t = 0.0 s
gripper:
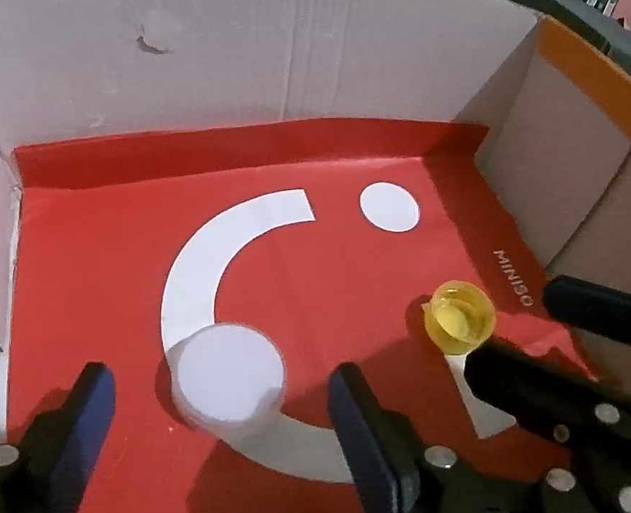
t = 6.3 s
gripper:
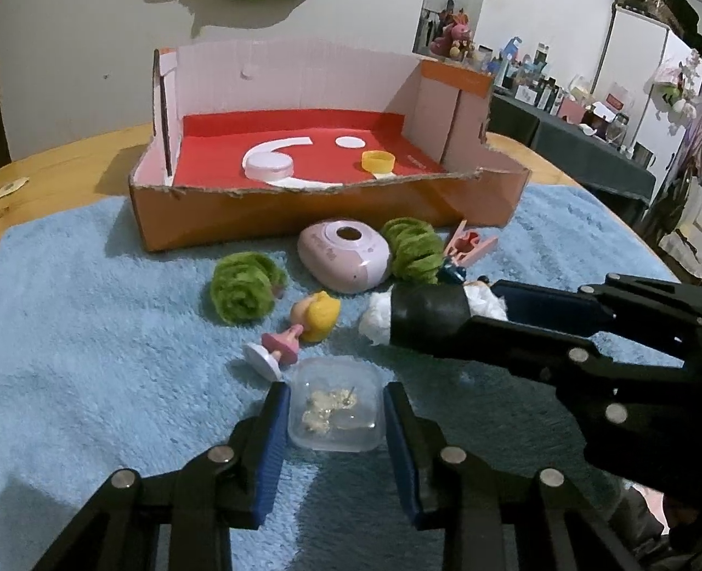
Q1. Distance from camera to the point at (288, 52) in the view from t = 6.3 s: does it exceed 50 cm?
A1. no

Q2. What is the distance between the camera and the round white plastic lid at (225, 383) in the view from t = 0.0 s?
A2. 13.7 cm or so.

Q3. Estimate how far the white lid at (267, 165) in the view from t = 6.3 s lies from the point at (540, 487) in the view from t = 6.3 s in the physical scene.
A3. Approximately 26.2 cm.

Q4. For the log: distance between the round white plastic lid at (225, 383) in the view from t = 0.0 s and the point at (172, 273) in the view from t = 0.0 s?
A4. 5.7 cm

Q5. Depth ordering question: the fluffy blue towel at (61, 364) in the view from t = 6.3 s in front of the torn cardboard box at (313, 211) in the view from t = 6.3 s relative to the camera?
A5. yes

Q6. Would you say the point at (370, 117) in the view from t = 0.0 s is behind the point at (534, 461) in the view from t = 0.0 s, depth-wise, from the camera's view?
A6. yes

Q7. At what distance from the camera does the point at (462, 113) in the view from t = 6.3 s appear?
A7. About 29.8 cm from the camera.

